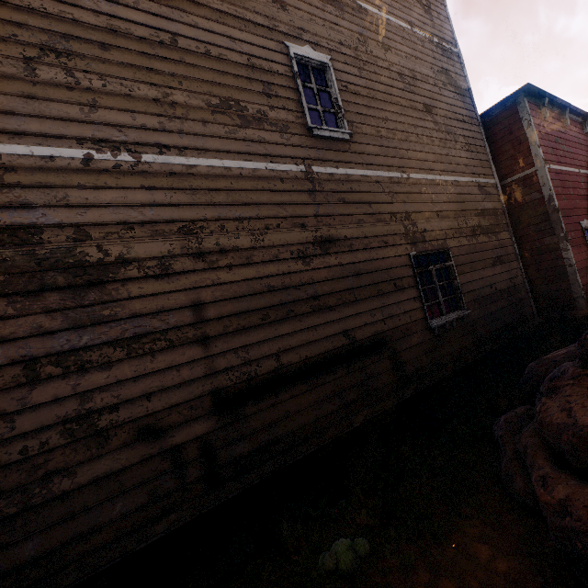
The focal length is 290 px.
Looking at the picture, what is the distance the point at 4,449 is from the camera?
2.58m

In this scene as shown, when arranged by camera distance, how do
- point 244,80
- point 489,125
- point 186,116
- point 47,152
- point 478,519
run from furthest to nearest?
1. point 489,125
2. point 244,80
3. point 186,116
4. point 478,519
5. point 47,152

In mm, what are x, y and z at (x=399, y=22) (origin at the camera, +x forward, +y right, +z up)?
(7191, 2573, 6641)

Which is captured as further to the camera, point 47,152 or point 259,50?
point 259,50

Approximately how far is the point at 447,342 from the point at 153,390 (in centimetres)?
543

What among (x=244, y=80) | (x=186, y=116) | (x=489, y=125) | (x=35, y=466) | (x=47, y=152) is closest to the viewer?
(x=35, y=466)

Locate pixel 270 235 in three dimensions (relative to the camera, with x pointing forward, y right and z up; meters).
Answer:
(4.30, -0.34, 0.85)

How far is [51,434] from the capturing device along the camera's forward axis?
275 cm

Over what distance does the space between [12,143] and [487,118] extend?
1103 centimetres

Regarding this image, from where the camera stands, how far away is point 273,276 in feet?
13.9

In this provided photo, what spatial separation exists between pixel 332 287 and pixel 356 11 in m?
6.31

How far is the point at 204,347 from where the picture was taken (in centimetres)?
357

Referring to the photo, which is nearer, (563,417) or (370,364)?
(563,417)

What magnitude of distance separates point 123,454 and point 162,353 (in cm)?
105

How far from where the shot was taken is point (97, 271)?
3156 mm

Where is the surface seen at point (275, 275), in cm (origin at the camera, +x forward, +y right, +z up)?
(424, -27, 27)

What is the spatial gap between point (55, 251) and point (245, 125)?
3.06 meters

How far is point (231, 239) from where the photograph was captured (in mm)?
3982

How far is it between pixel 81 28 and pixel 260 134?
237cm

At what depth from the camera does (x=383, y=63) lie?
258 inches

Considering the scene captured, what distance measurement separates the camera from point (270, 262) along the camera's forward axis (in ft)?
13.9

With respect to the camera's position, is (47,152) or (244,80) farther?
(244,80)

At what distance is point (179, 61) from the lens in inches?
160
